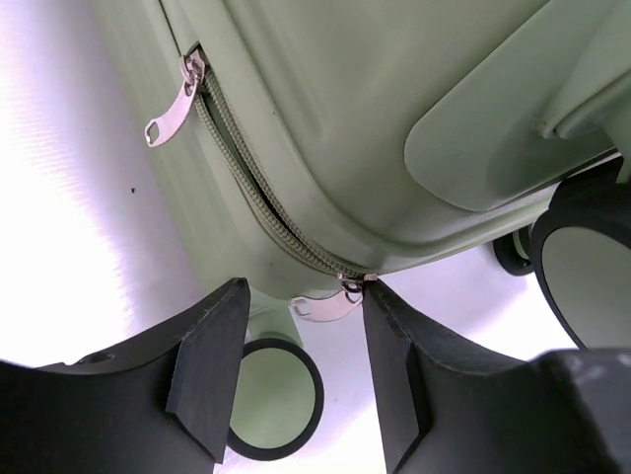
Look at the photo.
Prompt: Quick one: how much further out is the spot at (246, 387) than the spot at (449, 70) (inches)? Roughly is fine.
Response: 4

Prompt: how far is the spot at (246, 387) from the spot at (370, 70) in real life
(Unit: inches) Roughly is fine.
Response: 6

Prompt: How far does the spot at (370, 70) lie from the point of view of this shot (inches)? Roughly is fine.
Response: 4

